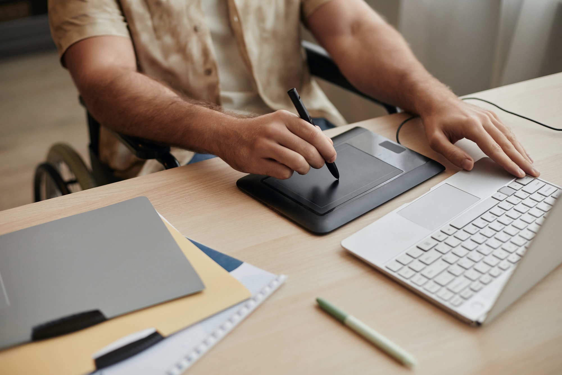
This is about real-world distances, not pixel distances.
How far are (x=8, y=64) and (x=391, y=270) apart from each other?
3.76 meters

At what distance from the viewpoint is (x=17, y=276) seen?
48 centimetres

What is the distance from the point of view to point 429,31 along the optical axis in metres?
1.51

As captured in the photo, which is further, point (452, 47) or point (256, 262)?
point (452, 47)

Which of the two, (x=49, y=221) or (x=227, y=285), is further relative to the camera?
(x=49, y=221)

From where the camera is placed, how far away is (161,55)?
1022mm

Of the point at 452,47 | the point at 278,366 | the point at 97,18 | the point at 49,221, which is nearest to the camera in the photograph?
the point at 278,366

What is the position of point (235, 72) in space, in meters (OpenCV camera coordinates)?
(-0.12, -0.30, 1.13)

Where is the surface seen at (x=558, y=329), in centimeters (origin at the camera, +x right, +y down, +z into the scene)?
(27, 14, 41)

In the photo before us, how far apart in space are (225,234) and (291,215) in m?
0.09

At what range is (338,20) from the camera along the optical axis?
1082 mm

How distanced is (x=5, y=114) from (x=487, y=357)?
3051 millimetres

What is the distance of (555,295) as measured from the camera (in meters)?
0.45

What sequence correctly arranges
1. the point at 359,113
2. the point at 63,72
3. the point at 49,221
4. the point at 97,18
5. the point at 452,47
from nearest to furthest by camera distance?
the point at 49,221 < the point at 97,18 < the point at 452,47 < the point at 359,113 < the point at 63,72

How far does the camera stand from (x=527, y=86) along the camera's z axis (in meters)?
0.88

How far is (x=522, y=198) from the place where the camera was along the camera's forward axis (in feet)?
1.87

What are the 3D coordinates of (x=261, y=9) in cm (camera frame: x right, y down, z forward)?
(-5, -44, 107)

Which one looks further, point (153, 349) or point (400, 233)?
point (400, 233)

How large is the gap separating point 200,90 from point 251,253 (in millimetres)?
650

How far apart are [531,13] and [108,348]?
1.29 m

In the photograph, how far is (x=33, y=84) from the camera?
3061 mm

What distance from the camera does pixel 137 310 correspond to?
1.44ft

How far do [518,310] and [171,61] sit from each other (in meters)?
0.89
